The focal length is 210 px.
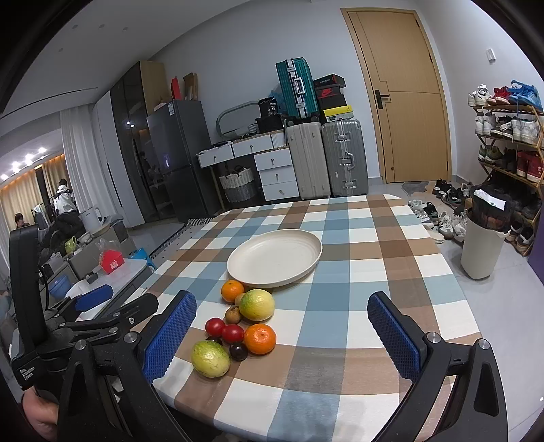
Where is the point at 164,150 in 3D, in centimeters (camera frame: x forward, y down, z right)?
(220.5, -108.0, -150.0)

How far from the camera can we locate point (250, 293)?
30.9 cm

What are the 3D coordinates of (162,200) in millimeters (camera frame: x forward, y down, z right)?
(2751, -525, -1800)

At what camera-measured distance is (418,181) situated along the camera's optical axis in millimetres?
2163

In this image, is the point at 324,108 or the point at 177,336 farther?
the point at 324,108

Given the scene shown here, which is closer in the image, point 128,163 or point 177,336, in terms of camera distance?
point 177,336

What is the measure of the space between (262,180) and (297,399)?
2.242 m

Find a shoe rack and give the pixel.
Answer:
(510, 142)

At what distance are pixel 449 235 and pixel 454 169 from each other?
1.575 m

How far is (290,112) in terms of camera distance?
1.810 meters

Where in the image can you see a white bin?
[483,252]

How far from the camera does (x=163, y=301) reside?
1.314 ft

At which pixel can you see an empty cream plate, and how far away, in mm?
(274, 257), 471 mm

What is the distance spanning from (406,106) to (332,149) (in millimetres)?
1203

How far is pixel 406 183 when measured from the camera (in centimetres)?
224.4

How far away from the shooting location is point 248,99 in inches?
83.82

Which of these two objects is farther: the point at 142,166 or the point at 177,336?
the point at 142,166

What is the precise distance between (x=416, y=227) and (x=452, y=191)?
63.79 inches

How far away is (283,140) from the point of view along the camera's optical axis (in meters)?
1.988

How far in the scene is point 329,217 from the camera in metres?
0.611
